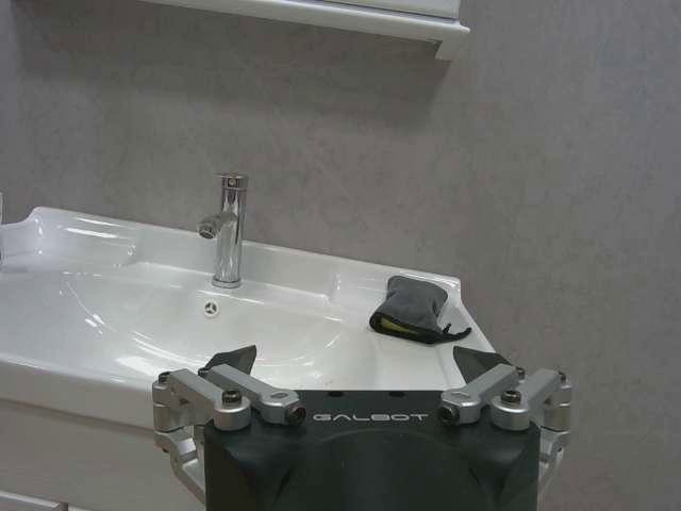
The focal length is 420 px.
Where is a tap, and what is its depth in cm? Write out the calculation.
Pixel: (232, 201)
Opposite edges: (216, 286), (224, 173)
Size in pixels = sqrt((224 - 216)**2 + (286 - 173)**2) = 113 px
Physical size ~ 19.2 cm
Distance = focal length * physical size / size in pixels = 420 * 19.2 / 113 = 71.4 cm
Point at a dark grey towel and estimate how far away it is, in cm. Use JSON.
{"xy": [408, 314], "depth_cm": 59.7}
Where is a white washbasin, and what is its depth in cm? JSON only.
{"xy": [104, 297], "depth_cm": 66.1}
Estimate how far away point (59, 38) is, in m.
0.738
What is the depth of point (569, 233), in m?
0.723
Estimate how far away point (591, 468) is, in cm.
79.6
